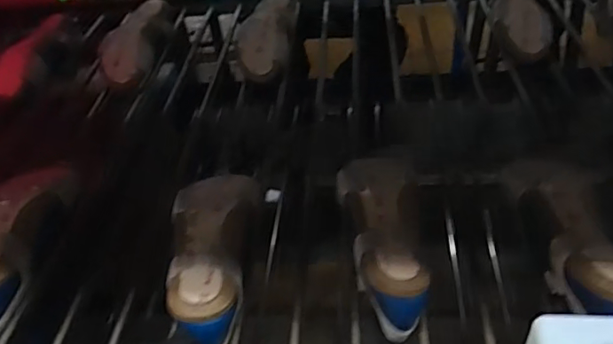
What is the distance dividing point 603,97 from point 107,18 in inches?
42.24

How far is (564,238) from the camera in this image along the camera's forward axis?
52.5cm

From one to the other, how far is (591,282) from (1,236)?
2.037 feet

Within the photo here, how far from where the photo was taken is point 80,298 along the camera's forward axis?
619mm

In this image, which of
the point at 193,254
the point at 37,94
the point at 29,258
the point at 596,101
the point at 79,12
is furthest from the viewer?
the point at 79,12

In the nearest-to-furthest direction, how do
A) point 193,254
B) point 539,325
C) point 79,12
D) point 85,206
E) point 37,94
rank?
1. point 539,325
2. point 193,254
3. point 85,206
4. point 37,94
5. point 79,12

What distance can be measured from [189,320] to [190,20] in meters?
0.89

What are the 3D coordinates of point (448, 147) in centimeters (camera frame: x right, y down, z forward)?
(23.2, -4.0, 87.7)

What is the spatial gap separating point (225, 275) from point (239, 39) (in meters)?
0.55

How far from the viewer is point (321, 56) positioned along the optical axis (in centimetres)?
108.4

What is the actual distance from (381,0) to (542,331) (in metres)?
0.94

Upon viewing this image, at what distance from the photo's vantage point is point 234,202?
2.052ft

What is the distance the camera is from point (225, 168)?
104.6cm

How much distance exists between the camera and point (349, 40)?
1072mm

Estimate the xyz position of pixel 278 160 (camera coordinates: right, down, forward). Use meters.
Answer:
(-0.058, -0.025, 1.121)

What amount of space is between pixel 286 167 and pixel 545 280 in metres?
0.65

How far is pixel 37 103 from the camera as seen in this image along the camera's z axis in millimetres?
1008

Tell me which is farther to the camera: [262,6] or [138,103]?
[262,6]

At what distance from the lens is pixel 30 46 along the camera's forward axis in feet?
3.42

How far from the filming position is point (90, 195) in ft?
2.36

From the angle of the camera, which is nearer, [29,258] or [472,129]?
[29,258]

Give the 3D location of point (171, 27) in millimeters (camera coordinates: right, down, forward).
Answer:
(-281, -302, 1121)

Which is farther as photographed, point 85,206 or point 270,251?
point 270,251
